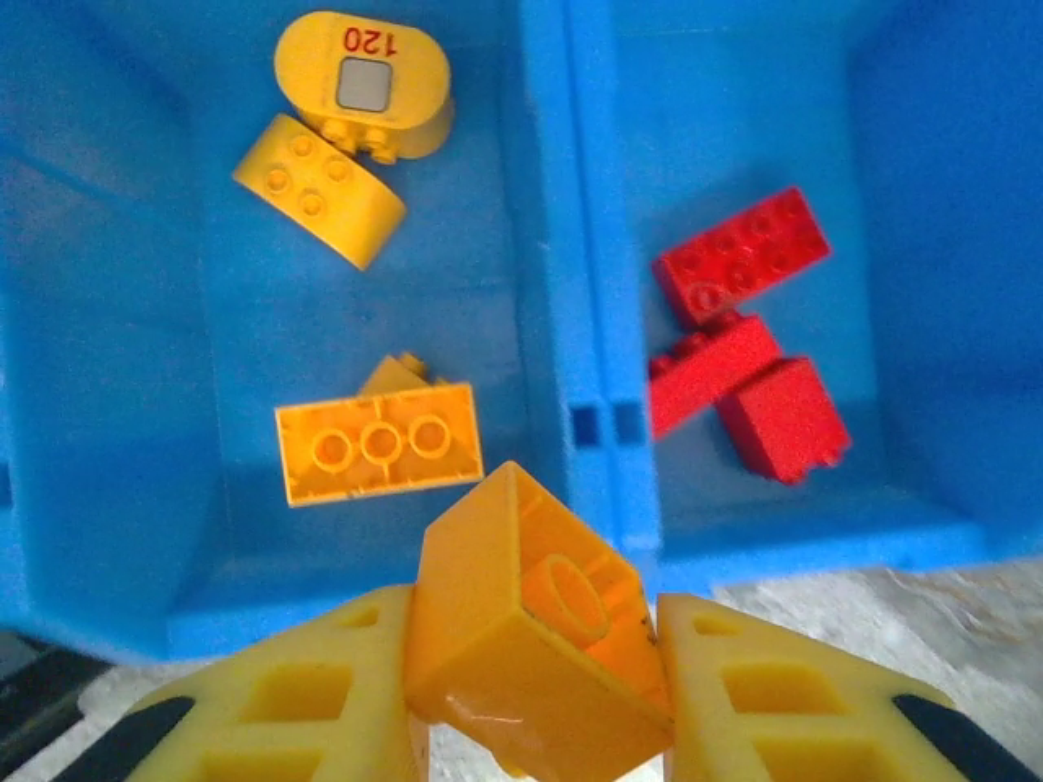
Query: How wide should I open the fingers to get around the yellow brick @ <316, 186> in centimeters?
Result: 3.1 centimeters wide.
Query: how long the yellow brick @ <316, 186> is in centimeters?
Result: Looks like 6.0 centimeters.
